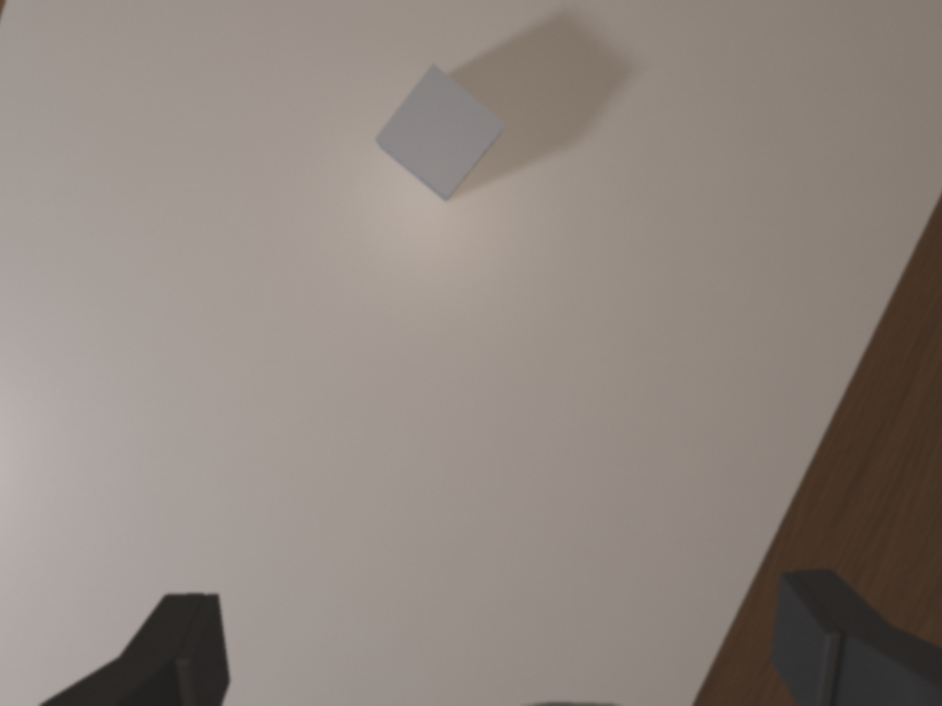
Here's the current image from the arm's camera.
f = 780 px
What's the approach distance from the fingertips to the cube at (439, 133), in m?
0.296 m forward.
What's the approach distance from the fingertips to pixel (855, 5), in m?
0.356 m forward.
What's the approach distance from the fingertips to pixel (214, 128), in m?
0.344 m forward.
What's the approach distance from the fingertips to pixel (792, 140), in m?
0.344 m forward.
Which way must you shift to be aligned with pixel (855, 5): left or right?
From what I can see, right.
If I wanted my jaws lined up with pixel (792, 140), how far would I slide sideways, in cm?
Looks like 19.7 cm to the right.
